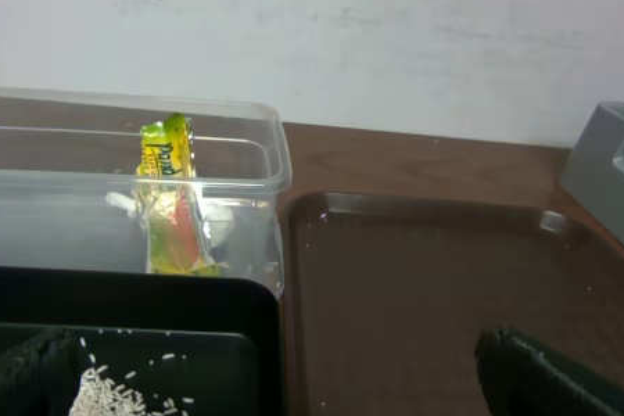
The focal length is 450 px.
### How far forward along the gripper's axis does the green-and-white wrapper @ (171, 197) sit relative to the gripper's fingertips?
19.1 cm

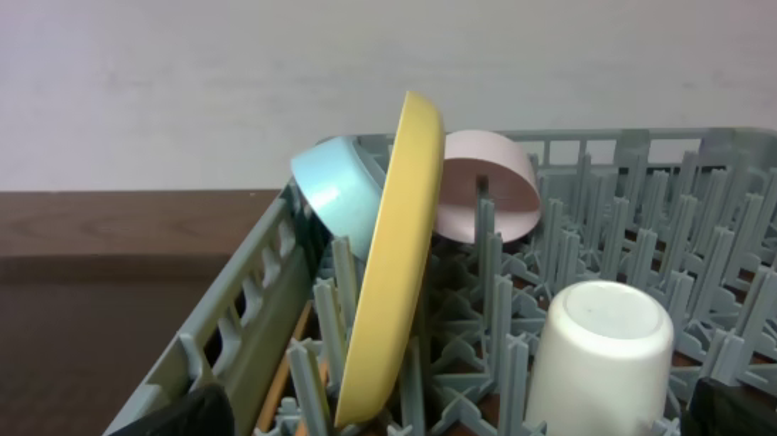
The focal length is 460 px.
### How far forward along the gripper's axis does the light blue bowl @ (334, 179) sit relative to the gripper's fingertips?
26.4 cm

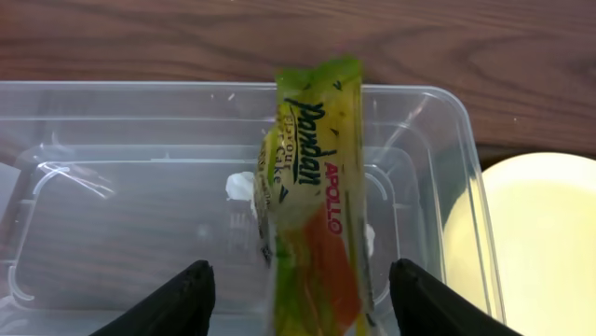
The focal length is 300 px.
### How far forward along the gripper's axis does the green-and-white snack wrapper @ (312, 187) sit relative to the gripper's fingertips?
3.9 cm

